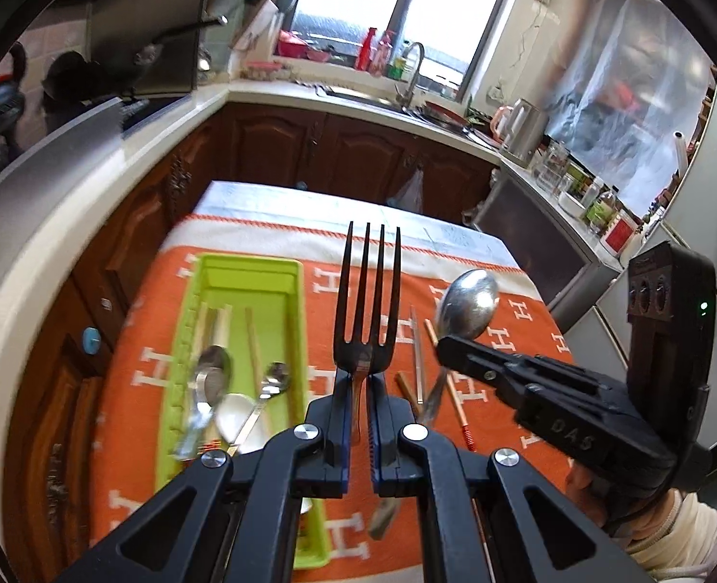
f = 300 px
- How far do you reckon the spot at pixel <230, 464> is from the spot at pixel <494, 170> in centimeters?
- approximately 131.9 cm
- How much is the distance from the spot at pixel <248, 416> to the spot at pixel <504, 334> in centimeters?
- approximately 38.2 cm
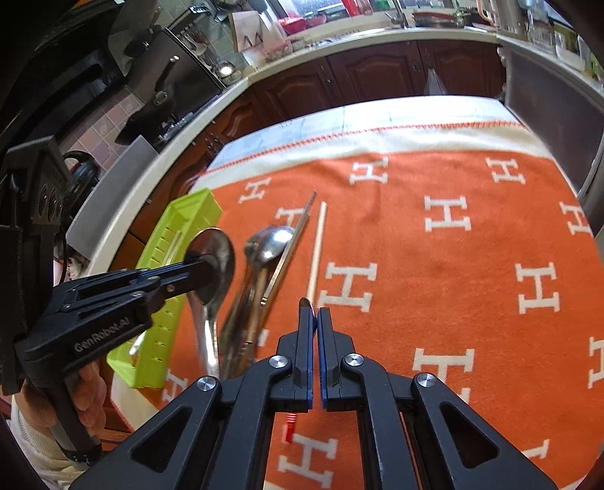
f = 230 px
- How far do you reckon the spot at pixel <173, 230> is from the spot at pixel <224, 193> in centimeters?
- approximately 11.5 cm
- How much is the distance from the spot at pixel <130, 380> to the spot at pixel <224, 262> in centimeters?
- approximately 22.3 cm
